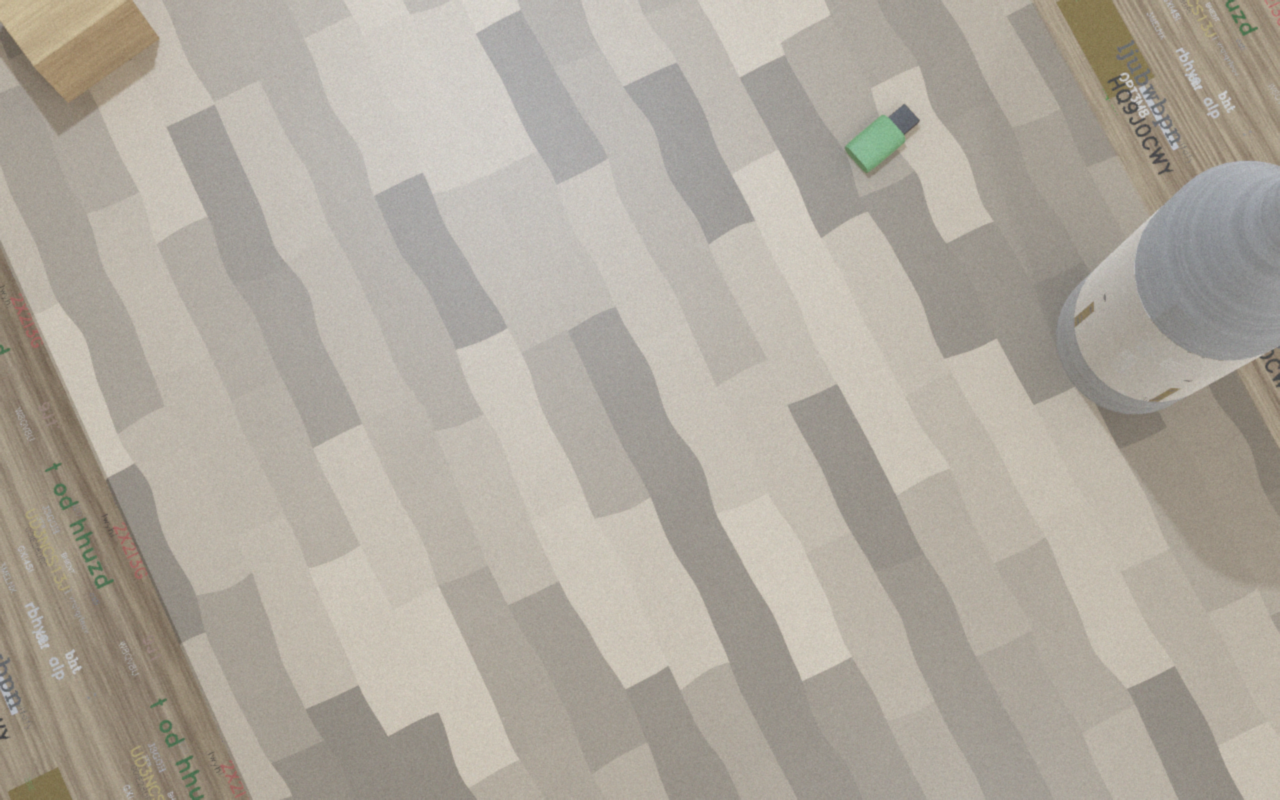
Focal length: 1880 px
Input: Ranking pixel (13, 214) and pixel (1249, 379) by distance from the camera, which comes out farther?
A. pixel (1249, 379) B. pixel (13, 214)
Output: A
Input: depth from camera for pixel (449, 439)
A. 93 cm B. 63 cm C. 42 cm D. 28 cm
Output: A
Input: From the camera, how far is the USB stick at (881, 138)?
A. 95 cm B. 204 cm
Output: A
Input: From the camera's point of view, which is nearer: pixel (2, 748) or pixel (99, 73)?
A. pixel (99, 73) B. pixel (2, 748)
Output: A
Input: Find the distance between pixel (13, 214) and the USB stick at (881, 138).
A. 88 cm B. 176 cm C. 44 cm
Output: C
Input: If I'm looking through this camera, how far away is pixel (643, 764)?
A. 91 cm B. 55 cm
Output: A
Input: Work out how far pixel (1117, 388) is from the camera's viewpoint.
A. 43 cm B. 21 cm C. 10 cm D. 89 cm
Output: D
